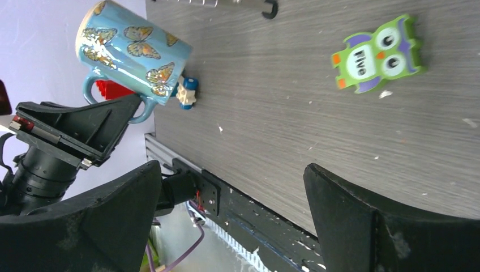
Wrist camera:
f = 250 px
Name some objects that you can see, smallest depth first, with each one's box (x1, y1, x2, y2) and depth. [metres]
green owl toy: [332, 15, 425, 94]; 0.218 m
blue and white figurine: [172, 76, 199, 110]; 0.476 m

